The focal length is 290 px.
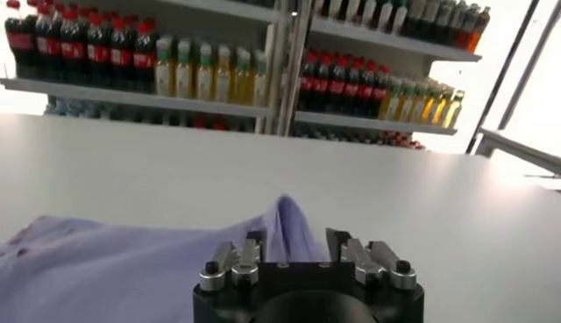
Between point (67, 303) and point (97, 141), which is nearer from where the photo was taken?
point (67, 303)

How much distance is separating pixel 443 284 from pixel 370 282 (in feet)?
0.76

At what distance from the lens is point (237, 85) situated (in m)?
1.13

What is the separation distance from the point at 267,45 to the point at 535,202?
46.91 inches

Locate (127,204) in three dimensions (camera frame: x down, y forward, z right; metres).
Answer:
(0.051, 0.353, -0.190)

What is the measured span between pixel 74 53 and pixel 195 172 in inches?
33.01

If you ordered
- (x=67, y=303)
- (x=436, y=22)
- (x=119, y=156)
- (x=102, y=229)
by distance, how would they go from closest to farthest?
(x=67, y=303) < (x=102, y=229) < (x=119, y=156) < (x=436, y=22)

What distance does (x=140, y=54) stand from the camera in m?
1.00

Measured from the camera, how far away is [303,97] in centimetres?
120.9

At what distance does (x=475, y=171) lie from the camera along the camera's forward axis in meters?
0.70

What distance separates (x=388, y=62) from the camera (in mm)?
1596

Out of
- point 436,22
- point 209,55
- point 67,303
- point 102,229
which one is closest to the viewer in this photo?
point 67,303

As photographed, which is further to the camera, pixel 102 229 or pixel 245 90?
pixel 245 90

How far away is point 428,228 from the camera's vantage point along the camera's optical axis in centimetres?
43.3

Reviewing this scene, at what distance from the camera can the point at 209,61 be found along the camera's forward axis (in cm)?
107.5

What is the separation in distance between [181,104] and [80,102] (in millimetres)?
495

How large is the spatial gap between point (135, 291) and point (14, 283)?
91mm

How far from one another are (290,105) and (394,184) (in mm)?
611

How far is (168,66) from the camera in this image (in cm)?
103.4

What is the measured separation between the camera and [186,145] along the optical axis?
0.53 m

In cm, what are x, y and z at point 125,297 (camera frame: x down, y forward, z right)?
(11.0, 23.5, -12.9)

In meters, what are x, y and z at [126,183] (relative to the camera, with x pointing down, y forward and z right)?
(0.029, 0.392, -0.213)

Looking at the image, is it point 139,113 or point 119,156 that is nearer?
point 119,156
